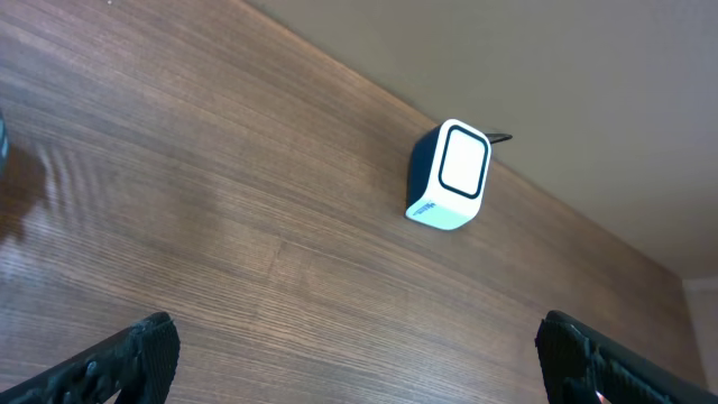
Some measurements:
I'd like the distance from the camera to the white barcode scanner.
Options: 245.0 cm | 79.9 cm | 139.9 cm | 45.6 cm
45.6 cm
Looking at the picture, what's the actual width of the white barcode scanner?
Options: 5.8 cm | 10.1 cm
10.1 cm
